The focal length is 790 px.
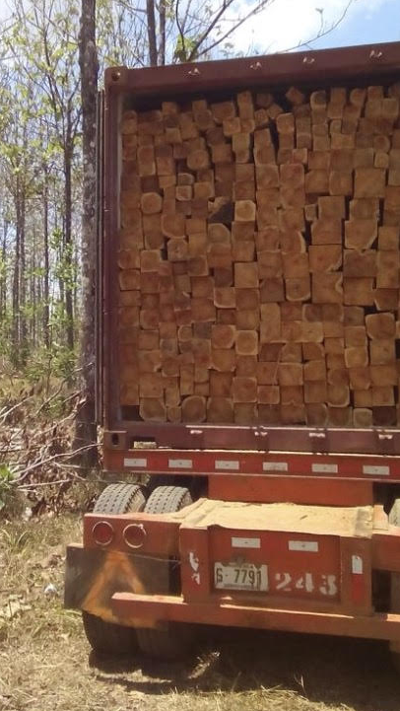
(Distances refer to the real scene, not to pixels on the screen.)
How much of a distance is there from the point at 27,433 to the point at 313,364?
4.08 meters

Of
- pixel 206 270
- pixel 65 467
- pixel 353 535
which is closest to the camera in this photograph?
pixel 353 535

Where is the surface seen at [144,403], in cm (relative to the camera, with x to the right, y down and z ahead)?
(-36, 31, 520)

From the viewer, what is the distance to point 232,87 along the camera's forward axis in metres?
4.88

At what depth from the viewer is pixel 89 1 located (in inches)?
326

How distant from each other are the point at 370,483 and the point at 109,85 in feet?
9.66

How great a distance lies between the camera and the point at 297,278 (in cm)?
483

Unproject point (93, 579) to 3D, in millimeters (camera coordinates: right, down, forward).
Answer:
(-618, 1282, 4676)

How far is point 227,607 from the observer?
4348 mm

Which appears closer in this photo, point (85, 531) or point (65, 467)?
point (85, 531)

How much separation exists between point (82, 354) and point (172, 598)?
15.2 ft

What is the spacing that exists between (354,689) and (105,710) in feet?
4.34

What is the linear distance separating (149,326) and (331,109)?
178cm

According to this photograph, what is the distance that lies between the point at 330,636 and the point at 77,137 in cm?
1201

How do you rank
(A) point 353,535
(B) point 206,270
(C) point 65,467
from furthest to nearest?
1. (C) point 65,467
2. (B) point 206,270
3. (A) point 353,535

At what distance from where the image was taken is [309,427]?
15.8 feet

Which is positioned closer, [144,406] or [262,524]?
[262,524]

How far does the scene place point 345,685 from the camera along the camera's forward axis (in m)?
4.47

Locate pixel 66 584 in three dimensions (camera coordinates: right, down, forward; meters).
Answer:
(-0.78, 1.32, 4.72)

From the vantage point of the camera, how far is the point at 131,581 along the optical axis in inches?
182

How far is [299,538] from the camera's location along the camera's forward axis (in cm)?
420

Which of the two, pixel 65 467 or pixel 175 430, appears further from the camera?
pixel 65 467

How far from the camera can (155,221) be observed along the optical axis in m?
5.09
